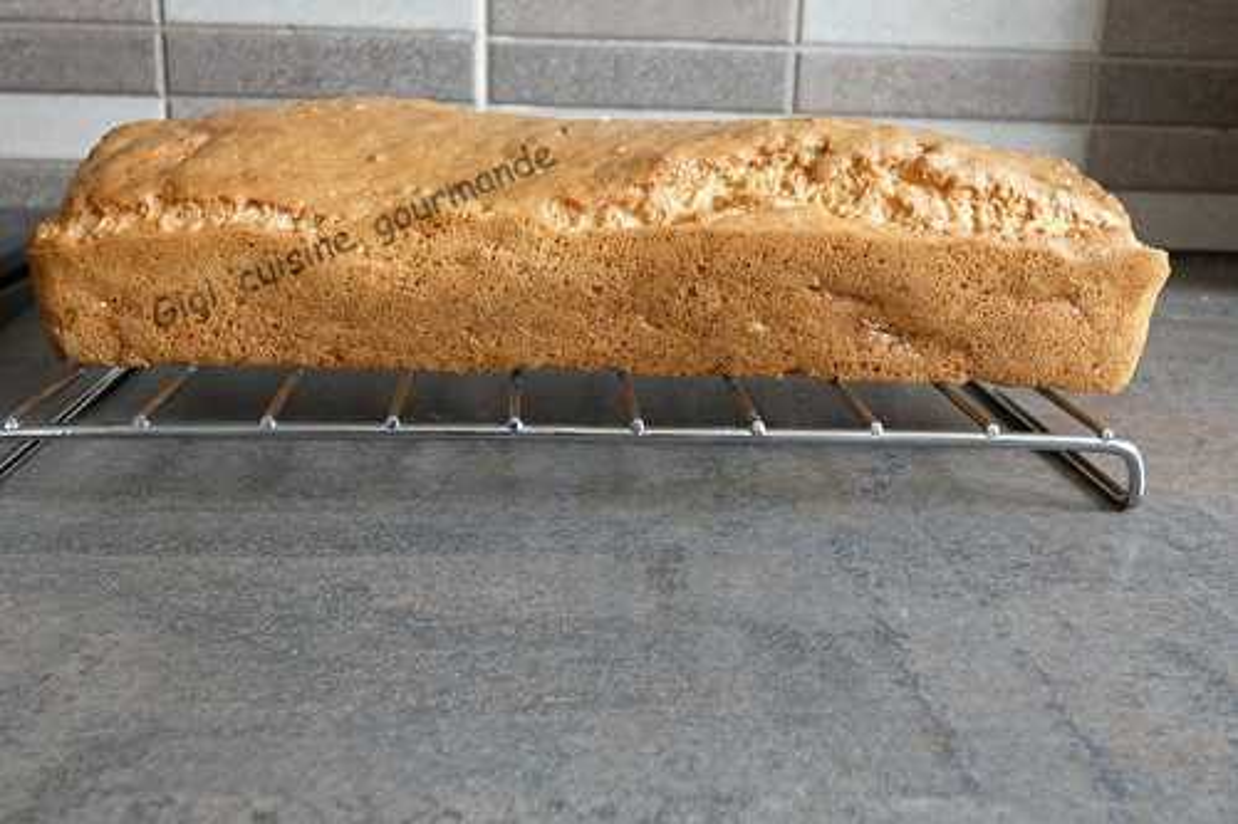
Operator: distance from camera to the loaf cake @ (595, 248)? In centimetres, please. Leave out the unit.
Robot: 45.2
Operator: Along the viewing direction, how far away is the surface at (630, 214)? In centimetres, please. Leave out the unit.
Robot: 45.2
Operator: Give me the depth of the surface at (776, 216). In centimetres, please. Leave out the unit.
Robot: 45.5
